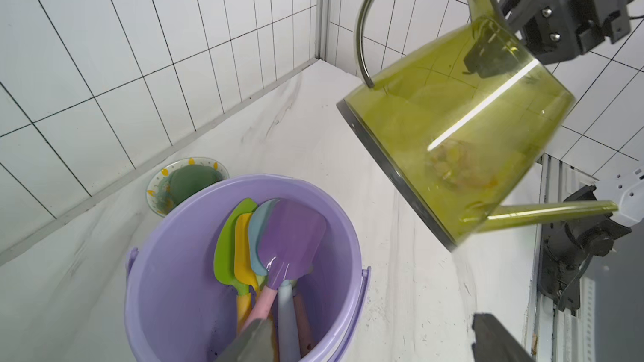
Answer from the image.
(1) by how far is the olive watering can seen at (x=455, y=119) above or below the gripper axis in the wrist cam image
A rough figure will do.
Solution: 32 millimeters up
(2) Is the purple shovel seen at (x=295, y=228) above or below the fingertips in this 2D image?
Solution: above
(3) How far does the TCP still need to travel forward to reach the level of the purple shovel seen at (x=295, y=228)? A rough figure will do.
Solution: 214 millimeters
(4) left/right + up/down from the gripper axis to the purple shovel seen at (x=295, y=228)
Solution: 80 millimeters left, 132 millimeters down
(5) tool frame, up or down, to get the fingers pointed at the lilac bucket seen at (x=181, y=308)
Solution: down
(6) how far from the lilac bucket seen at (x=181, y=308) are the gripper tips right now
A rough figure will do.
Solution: 290 millimeters
